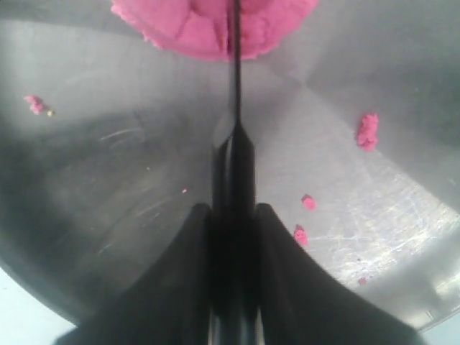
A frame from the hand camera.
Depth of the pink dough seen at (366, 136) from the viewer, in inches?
roughly 5.7in

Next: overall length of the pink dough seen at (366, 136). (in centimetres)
roughly 1.5cm

